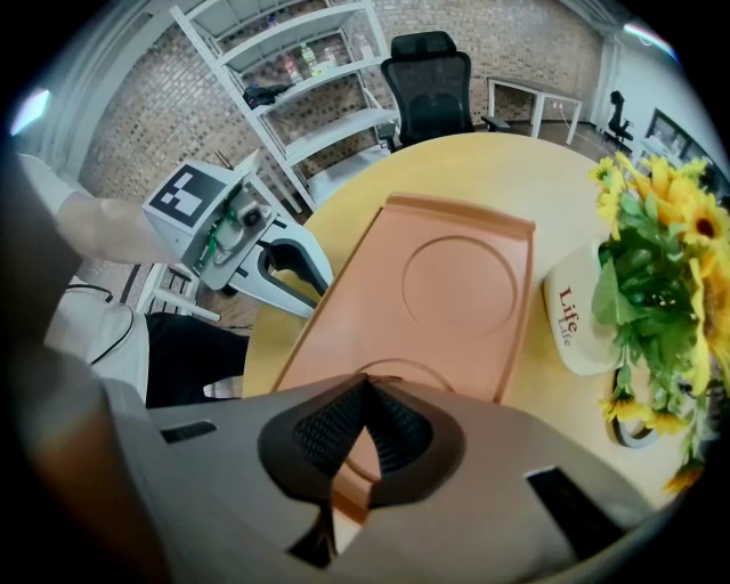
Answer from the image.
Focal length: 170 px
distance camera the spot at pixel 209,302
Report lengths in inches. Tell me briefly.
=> Relative to the camera, the spot at pixel 209,302 sits at a depth of 65.9 in.
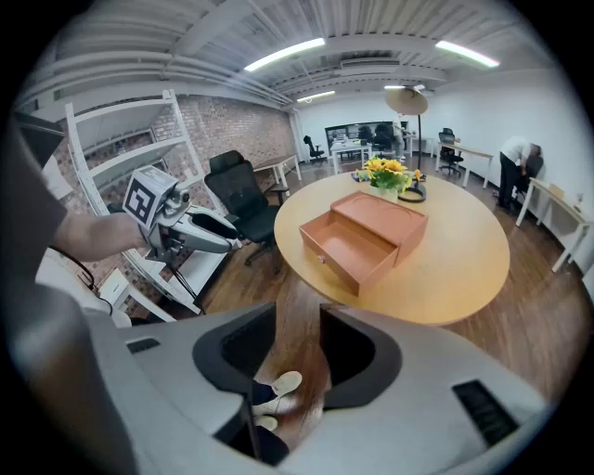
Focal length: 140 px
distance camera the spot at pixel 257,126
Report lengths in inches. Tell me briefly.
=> Relative to the camera, the spot at pixel 257,126 sits at a depth of 117.1 in.
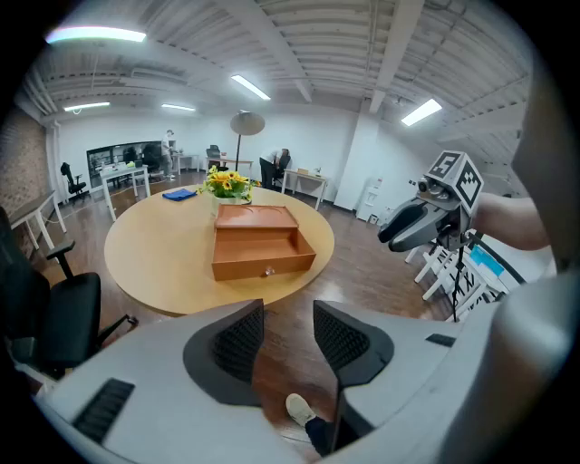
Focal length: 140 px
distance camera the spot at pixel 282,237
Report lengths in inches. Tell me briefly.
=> Relative to the camera, the spot at pixel 282,237 sits at a depth of 15.8 in.
